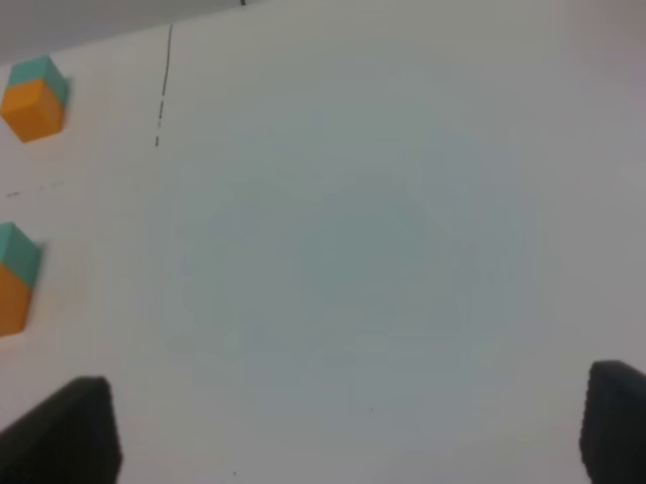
Query: Pixel [34, 198] is how far from the camera in centimeters? Number only.
Result: 56.2
Query: Please estimate how far pixel [78, 392] lies from pixel [77, 294]. Measure in centimeters. Number only.
Result: 40.1
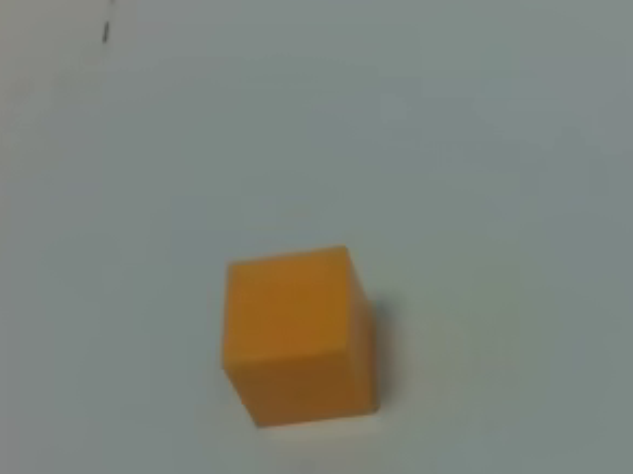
Query: Pixel [614, 431] is how far from the camera in centimeters? Number only.
Result: 40.3
Query: Please estimate how far pixel [94, 251] lies from pixel [614, 431]. Measure in centimeters. Number only.
Result: 21.0
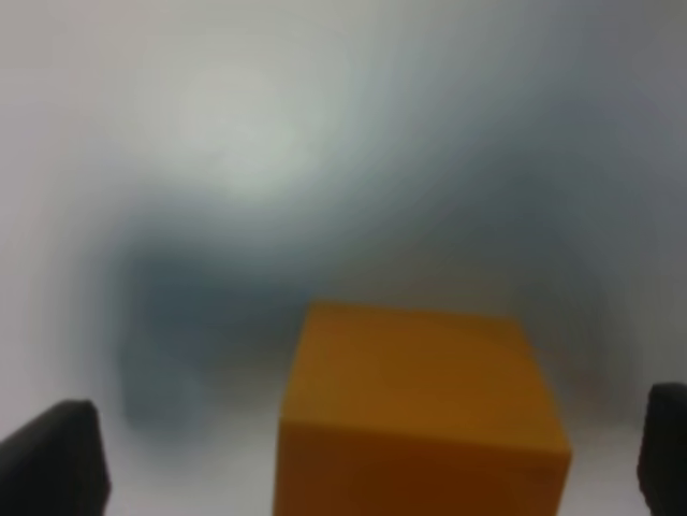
Query: Pixel [100, 285] is how far from the camera in centimeters? Number only.
Result: 13.9
Query: Please estimate how far pixel [40, 51] lies from pixel [512, 387]. Measure in centimeters. Number only.
Result: 10.6
